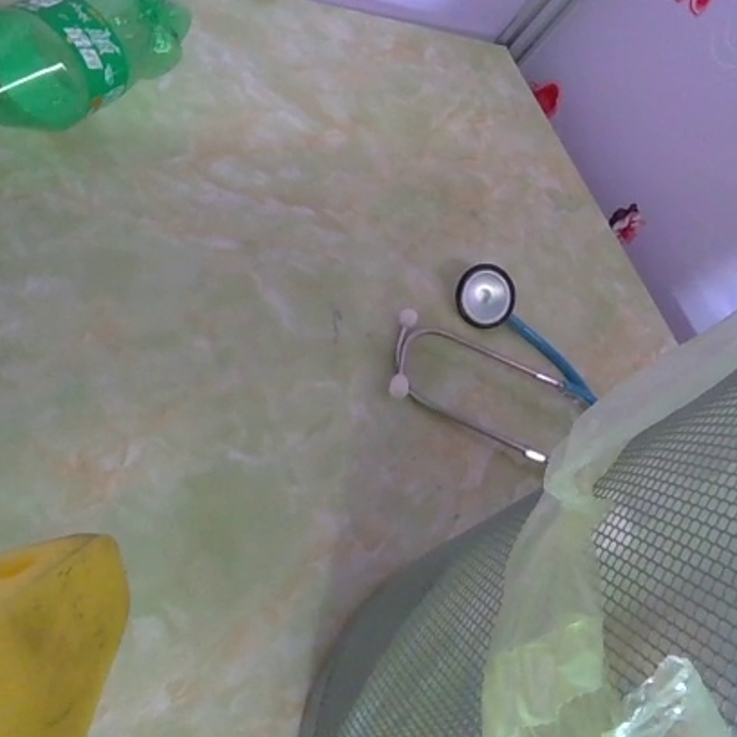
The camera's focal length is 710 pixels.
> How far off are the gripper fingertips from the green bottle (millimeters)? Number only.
348
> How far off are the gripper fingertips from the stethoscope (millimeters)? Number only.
410
